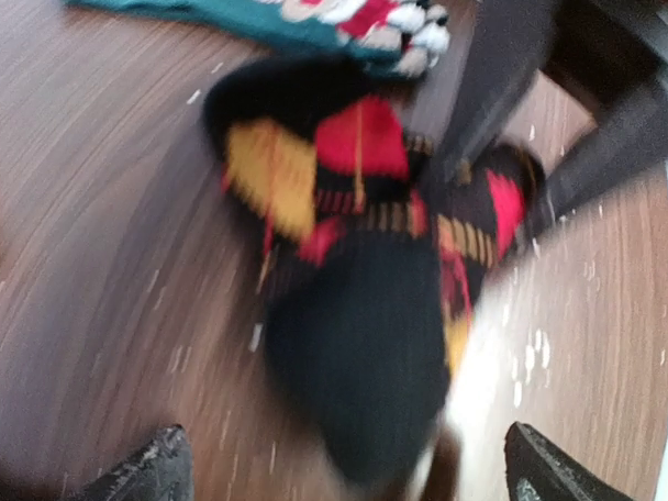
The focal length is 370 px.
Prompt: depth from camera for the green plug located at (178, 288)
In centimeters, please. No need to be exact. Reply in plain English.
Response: No green plug in view, so I can't say.

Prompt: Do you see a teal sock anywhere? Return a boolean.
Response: true

